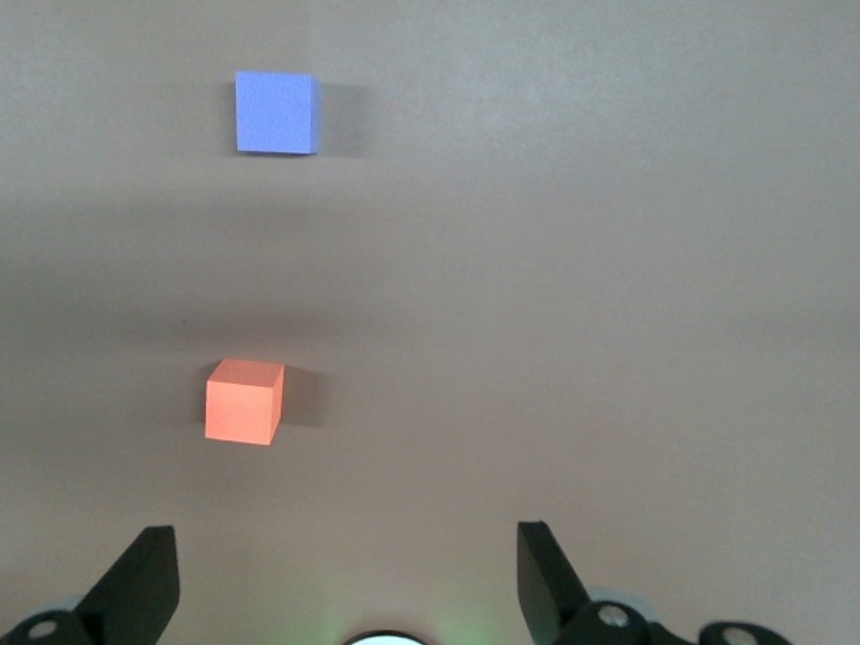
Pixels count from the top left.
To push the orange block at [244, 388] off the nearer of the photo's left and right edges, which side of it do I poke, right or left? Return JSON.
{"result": "right"}
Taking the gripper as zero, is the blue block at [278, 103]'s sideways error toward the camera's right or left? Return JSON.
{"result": "left"}
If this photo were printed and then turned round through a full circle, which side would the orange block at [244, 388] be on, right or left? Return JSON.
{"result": "left"}
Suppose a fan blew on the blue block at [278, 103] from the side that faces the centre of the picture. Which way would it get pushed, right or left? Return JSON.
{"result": "left"}
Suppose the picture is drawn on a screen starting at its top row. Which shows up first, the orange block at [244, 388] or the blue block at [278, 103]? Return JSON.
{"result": "the blue block"}
